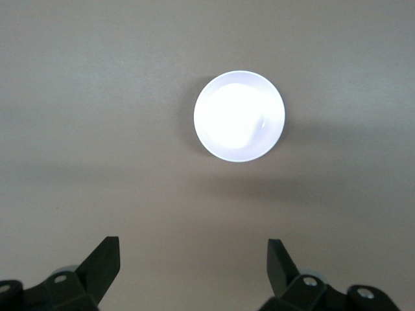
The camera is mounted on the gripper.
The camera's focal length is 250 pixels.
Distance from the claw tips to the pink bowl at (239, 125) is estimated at 24.1 centimetres.
